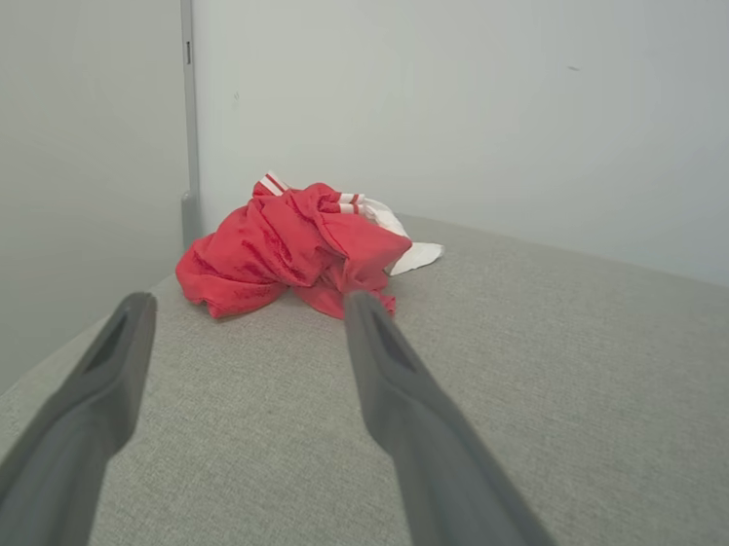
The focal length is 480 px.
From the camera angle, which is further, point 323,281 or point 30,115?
point 30,115

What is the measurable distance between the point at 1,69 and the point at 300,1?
44.8 centimetres

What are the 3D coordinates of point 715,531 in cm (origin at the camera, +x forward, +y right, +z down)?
(24.8, 16.3, 12.1)

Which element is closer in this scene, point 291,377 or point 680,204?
point 291,377

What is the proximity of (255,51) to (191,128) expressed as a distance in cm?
20.1

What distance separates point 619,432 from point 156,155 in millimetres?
793

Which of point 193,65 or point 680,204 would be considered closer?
point 680,204

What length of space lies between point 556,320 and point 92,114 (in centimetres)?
67.5

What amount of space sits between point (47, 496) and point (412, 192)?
2.505 ft

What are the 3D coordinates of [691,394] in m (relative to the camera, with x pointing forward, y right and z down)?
(0.331, 0.199, 0.075)

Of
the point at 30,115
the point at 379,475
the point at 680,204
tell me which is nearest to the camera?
the point at 379,475

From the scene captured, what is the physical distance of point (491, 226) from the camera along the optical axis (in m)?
0.768

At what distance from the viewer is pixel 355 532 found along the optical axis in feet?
0.746

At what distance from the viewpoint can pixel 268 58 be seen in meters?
0.789

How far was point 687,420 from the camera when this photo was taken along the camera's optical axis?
1.019ft

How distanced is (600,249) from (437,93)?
315 mm

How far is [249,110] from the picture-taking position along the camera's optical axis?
0.842 m

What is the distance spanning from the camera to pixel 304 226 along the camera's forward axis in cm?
36.0

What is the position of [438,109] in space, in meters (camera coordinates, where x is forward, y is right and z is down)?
(0.727, 0.103, -0.240)

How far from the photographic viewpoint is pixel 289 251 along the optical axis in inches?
14.17

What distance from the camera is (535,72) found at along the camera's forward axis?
0.666 meters

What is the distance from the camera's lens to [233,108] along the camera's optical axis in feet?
2.798

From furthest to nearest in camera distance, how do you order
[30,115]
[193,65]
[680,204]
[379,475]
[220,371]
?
[193,65]
[680,204]
[30,115]
[220,371]
[379,475]
